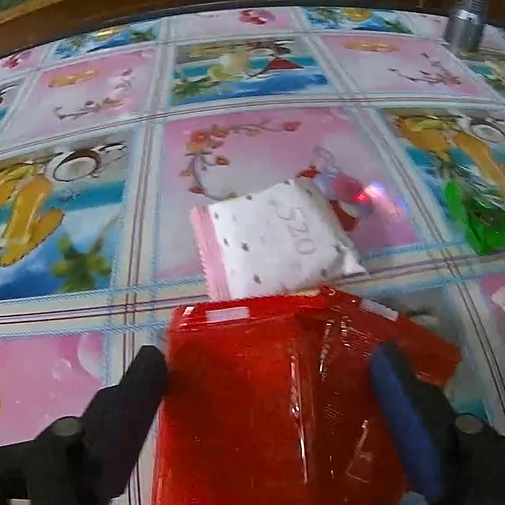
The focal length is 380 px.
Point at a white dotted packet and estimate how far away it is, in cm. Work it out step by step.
Location: (285, 238)
Endpoints: (200, 263), (338, 223)
Size in pixels = sqrt((338 - 200)**2 + (263 - 223)**2) = 144 px
Actual size ~ 6.2 cm
Depth = focal length * actual size / size in pixels = 380 * 6.2 / 144 = 16.4 cm
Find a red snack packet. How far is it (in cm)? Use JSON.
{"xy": [279, 463], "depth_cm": 8.8}
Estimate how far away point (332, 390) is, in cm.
10.3
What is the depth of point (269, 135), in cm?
22.7
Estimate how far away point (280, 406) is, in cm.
9.8
